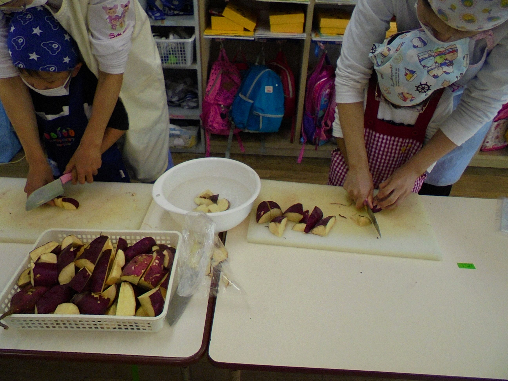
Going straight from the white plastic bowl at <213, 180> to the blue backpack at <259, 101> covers 1.1 m.
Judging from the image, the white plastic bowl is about 0.3 m long.
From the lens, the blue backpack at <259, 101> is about 2.2 m away.
